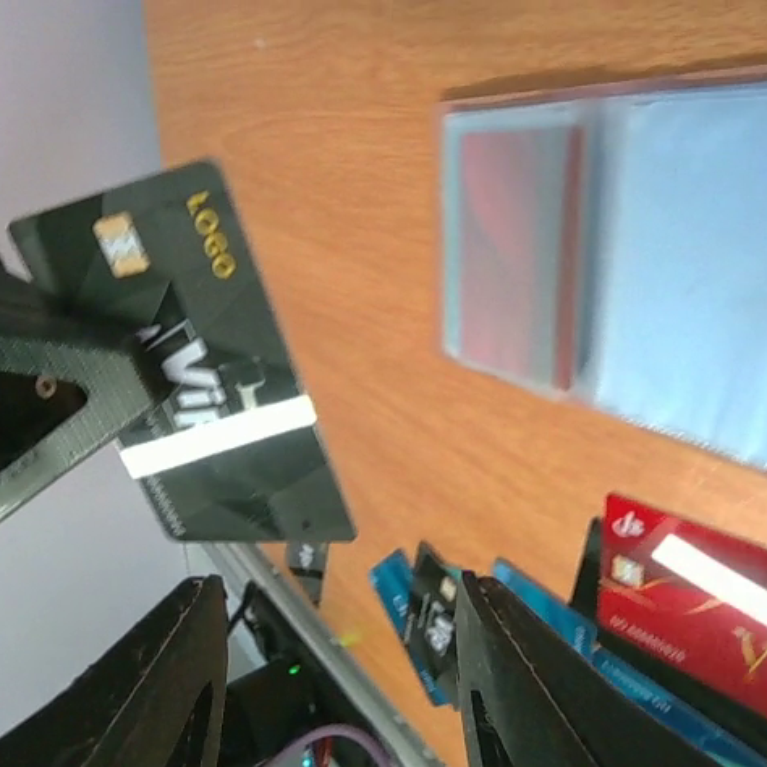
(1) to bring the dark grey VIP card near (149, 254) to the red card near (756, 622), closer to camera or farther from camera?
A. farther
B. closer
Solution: A. farther
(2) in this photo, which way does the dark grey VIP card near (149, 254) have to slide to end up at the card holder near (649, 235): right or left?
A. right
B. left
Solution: A. right
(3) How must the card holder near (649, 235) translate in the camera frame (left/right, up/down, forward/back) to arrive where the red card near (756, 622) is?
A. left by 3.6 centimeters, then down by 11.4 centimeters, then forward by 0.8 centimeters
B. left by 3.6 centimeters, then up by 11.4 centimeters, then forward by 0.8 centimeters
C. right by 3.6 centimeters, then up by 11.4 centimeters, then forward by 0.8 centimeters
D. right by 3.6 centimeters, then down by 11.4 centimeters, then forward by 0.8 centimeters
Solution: D. right by 3.6 centimeters, then down by 11.4 centimeters, then forward by 0.8 centimeters
